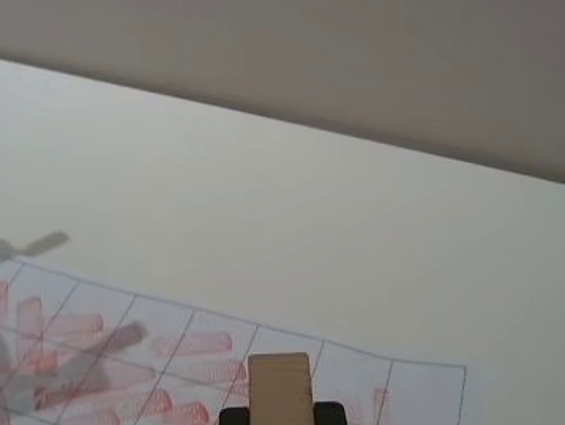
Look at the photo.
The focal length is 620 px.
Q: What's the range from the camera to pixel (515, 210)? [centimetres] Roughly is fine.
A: Close to 35 cm.
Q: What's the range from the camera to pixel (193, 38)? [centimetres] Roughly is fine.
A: Close to 43 cm.
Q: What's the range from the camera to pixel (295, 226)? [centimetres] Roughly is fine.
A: Close to 34 cm.
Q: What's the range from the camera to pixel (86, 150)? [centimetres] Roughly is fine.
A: Close to 38 cm.
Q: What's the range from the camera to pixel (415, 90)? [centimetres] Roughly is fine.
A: Close to 40 cm.
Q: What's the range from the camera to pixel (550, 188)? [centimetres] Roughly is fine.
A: Close to 37 cm.
